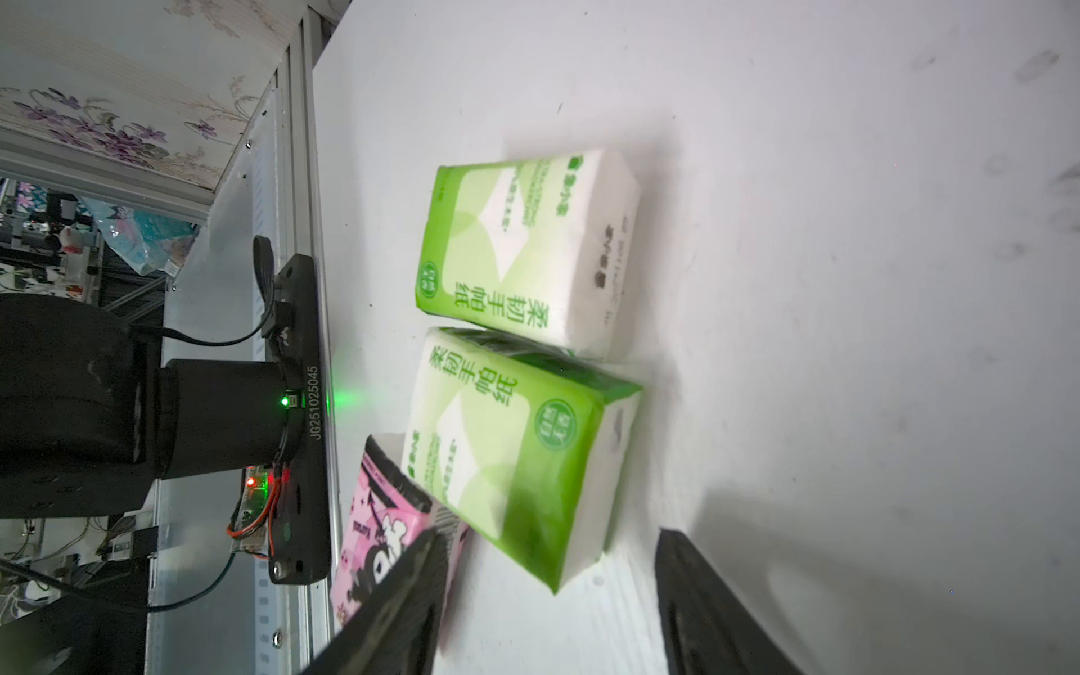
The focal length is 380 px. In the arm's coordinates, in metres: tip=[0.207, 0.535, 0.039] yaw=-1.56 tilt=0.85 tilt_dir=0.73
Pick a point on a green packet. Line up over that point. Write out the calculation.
Green packet: at (519, 420)
Spot straight below the gripper: (549, 547)
Error right in the image ≈ -0.011 m
Error up in the image ≈ 0.030 m
Image right, in the arm's axes = (cos(yaw), sin(yaw)) = (cos(-1.56), sin(-1.56)) = (0.011, -1.000)
Image up, in the arm's axes = (-sin(yaw), cos(yaw)) = (1.000, 0.011)
Move = error right * image right + error up * image up = -0.011 * (0.011, -1.000) + 0.030 * (1.000, 0.011) = (0.030, 0.011) m
Goal = tip + move = (0.207, 0.535) + (0.030, 0.011) = (0.237, 0.546) m
Distance to move = sqrt(0.030^2 + 0.011^2) = 0.032 m
Lined up before the move (within 0.02 m)? 0.032 >= 0.02, so no
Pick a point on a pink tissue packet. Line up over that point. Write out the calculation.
Pink tissue packet: at (391, 512)
Spot straight below the gripper: (549, 547)
Error right in the image ≈ -0.071 m
Error up in the image ≈ -0.004 m
Image right, in the arm's axes = (cos(yaw), sin(yaw)) = (cos(-1.56), sin(-1.56)) = (0.011, -1.000)
Image up, in the arm's axes = (-sin(yaw), cos(yaw)) = (1.000, 0.011)
Move = error right * image right + error up * image up = -0.071 * (0.011, -1.000) + (-0.004) * (1.000, 0.011) = (-0.005, 0.071) m
Goal = tip + move = (0.207, 0.535) + (-0.005, 0.071) = (0.202, 0.606) m
Distance to move = sqrt((-0.005)^2 + 0.071^2) = 0.071 m
Lined up before the move (within 0.02 m)? 0.071 >= 0.02, so no
